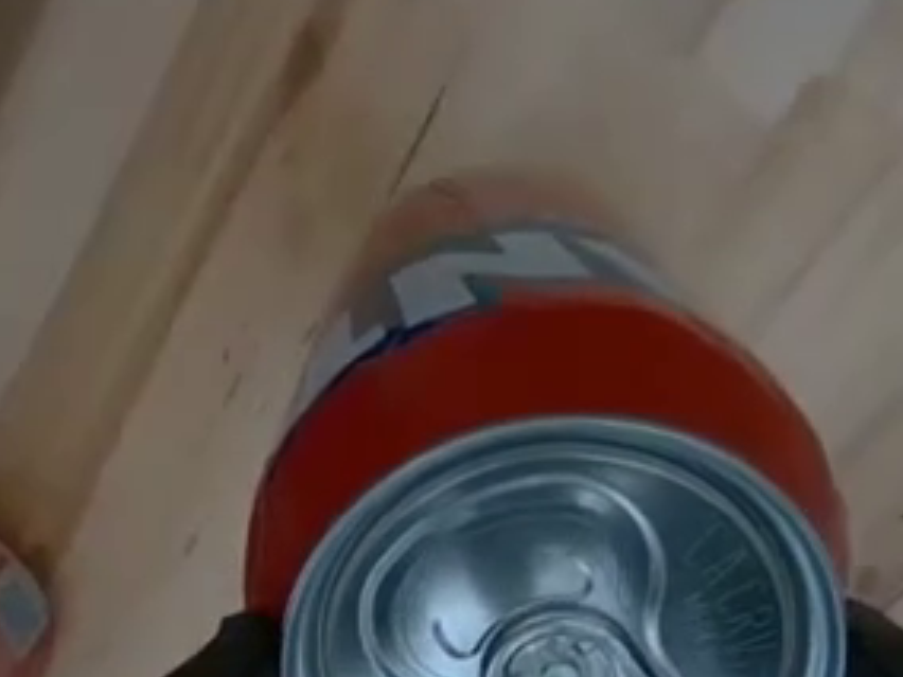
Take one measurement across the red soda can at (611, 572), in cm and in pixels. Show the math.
True span ~ 5.7 cm
Endpoints: (284, 443), (840, 662)
Span in pixels = sqrt((840 - 284)**2 + (662 - 443)**2) = 598 px
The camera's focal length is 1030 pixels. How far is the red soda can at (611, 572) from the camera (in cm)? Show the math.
Depth = focal length * true span / span in pixels = 1030 * 5.7 / 598 = 9.8 cm
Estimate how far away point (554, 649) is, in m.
0.100
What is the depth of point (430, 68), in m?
0.206
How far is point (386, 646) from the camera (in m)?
0.099
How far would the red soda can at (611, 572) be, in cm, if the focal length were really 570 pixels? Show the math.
Depth = focal length * true span / span in pixels = 570 * 5.7 / 598 = 5.4 cm
